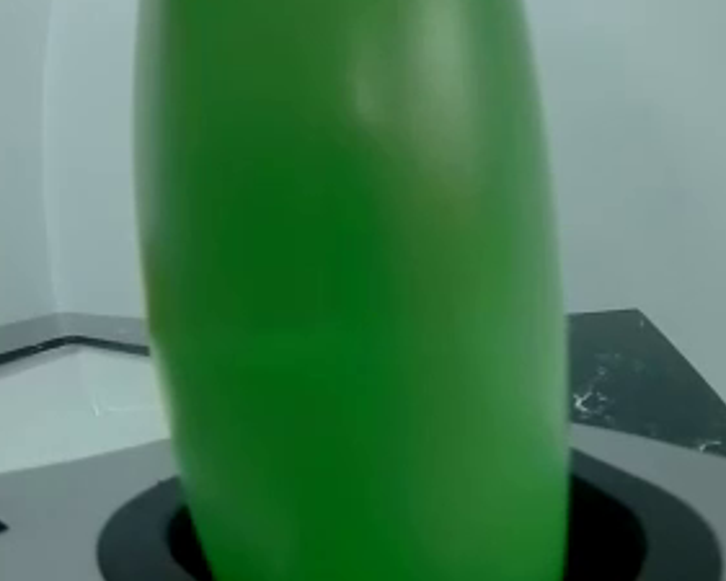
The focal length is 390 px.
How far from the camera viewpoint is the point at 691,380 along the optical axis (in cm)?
18.6

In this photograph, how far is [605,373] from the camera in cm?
22.5

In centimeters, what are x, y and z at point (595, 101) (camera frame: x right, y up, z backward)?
(22.3, 17.7, -30.6)

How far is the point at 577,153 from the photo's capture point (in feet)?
1.068

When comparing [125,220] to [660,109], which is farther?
[125,220]

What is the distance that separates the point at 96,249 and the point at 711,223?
2.967ft

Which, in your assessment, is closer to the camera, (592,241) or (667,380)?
(667,380)

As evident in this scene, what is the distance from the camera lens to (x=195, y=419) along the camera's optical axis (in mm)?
48

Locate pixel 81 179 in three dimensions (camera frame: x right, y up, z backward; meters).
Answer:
(-0.538, 0.190, -0.648)

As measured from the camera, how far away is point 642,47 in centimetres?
27.3

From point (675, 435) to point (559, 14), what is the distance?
1.249 ft

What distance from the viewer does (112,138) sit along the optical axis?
1.941 ft

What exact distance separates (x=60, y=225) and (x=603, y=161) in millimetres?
936

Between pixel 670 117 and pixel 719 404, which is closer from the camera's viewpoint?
pixel 719 404

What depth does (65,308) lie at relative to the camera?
74.5 cm

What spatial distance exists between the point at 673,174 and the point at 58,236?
1.022 meters

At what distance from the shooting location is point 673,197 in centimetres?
29.6
